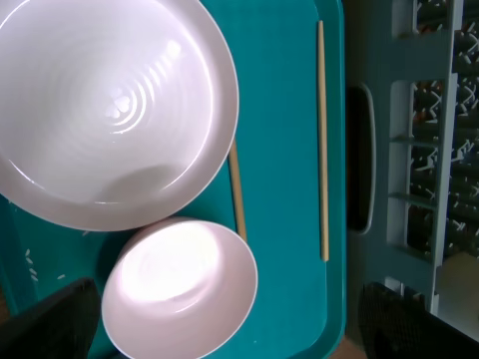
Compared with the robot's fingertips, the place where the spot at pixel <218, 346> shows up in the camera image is lower.
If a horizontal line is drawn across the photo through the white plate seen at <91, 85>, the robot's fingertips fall below it.
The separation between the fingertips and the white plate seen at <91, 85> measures 194 millimeters.
